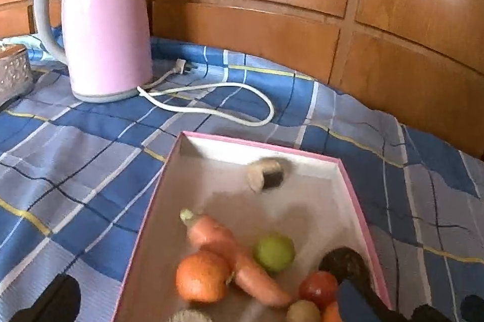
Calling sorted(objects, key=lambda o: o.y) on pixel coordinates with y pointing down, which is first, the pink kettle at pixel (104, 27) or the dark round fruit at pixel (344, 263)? the pink kettle
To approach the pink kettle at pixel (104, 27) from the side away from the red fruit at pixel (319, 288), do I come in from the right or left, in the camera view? left
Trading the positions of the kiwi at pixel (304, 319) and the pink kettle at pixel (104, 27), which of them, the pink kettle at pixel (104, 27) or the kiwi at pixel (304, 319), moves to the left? the kiwi
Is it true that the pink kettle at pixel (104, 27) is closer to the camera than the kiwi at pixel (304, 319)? no
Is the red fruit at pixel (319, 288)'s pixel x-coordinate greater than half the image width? yes
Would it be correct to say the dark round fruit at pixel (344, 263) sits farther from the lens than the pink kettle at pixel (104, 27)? no
